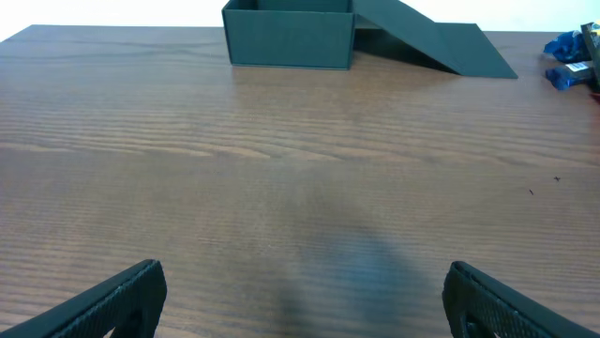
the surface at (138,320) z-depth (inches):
3
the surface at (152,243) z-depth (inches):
10
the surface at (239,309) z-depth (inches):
9
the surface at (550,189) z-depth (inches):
11
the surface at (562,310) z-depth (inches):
8
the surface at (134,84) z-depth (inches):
17
